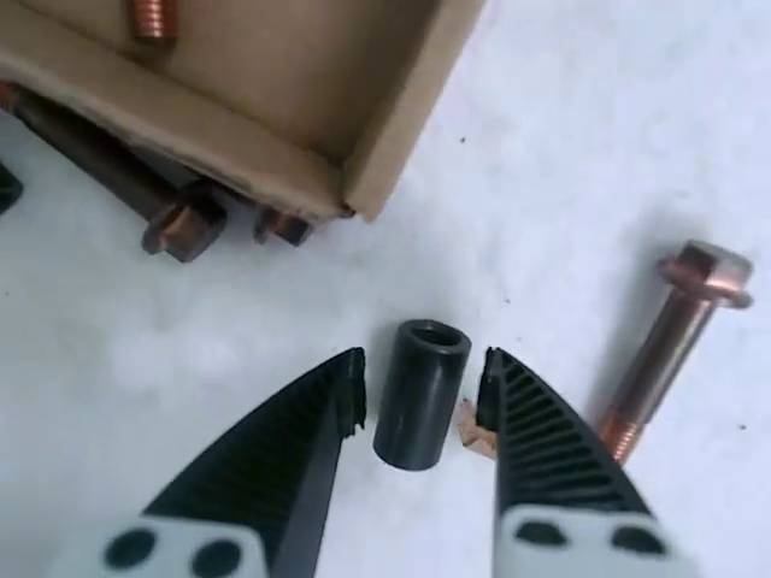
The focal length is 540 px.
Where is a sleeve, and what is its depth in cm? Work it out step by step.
Pixel: (418, 403)
Edges: (397, 468), (438, 322)
Span in pixels = √((438 − 397)² + (468 − 322)²) = 152 px
Real span ≈ 4.0 cm
Depth = focal length × real span / span in pixels = 540 × 4.0 / 152 = 14.2 cm
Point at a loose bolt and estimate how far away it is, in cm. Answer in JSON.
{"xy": [669, 349], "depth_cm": 14.0}
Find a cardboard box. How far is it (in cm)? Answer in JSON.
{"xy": [398, 134], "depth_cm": 9.6}
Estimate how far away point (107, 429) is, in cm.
16.5
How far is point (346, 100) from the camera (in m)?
0.128
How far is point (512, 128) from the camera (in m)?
0.138
